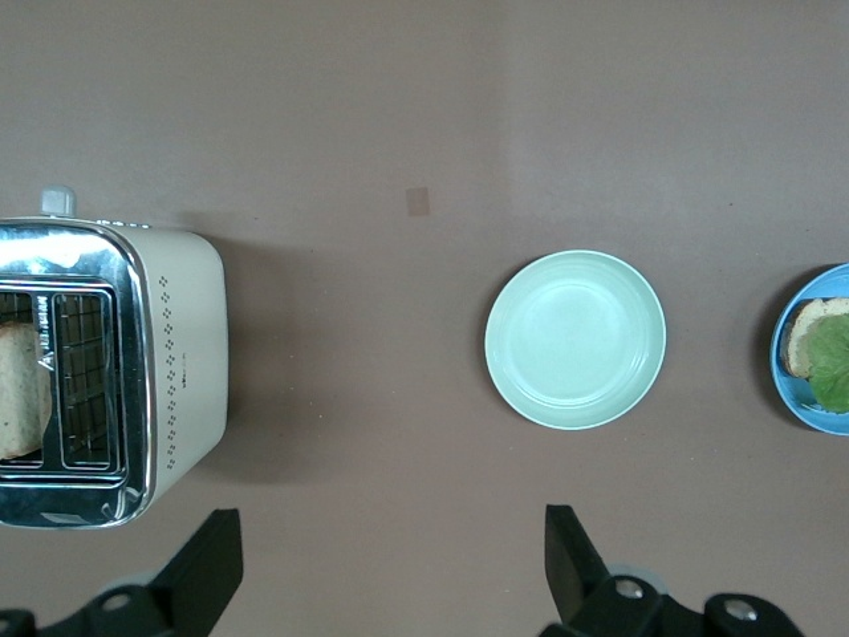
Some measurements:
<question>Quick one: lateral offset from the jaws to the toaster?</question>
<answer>229 mm to the left</answer>
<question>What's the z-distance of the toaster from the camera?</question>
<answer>approximately 386 mm</answer>
